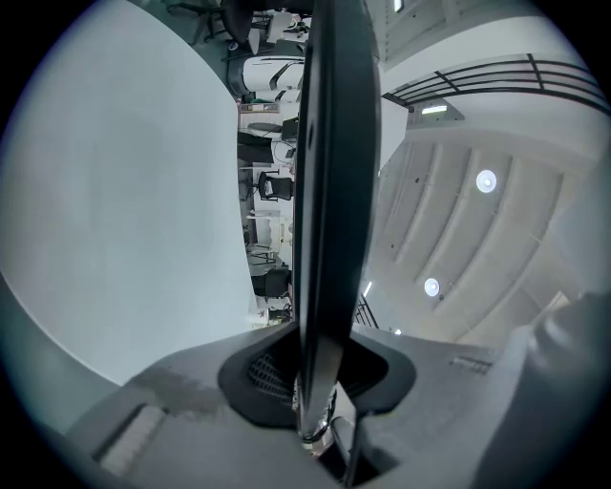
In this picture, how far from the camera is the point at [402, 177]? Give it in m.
5.21 m
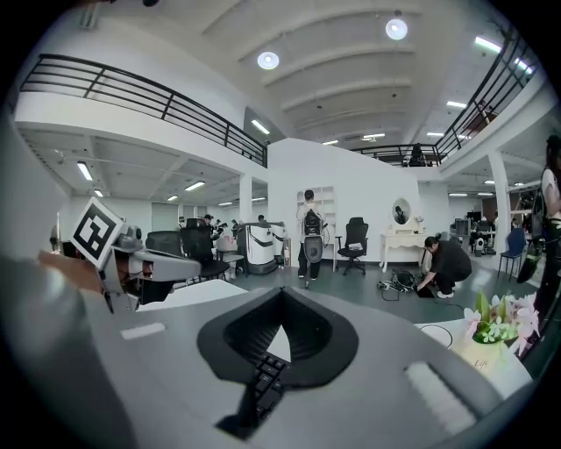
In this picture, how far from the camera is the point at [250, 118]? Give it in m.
4.44 m
